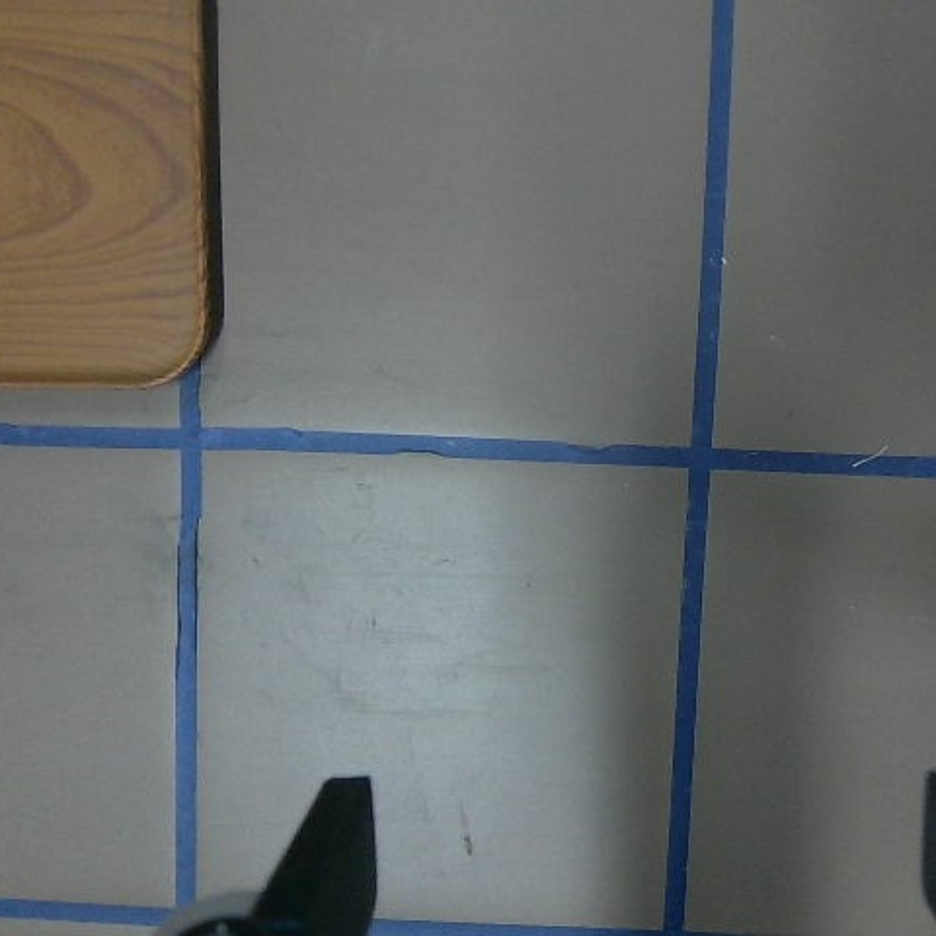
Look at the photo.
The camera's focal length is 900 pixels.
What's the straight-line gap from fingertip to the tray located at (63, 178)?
Roughly 40.4 centimeters.
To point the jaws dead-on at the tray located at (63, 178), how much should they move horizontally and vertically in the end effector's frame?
24.8 centimeters left and 16.5 centimeters up.
